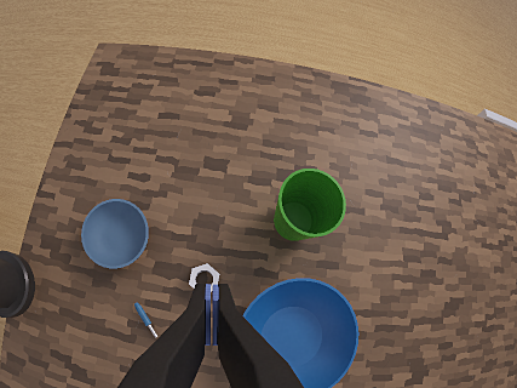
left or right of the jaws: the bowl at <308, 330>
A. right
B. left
A. right
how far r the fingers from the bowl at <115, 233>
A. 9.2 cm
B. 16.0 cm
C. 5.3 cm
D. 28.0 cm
D. 28.0 cm
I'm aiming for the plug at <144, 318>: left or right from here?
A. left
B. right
A. left
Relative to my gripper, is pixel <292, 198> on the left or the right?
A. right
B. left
A. right
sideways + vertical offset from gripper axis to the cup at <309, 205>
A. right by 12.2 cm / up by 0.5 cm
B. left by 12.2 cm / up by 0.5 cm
A. right by 12.2 cm / up by 0.5 cm
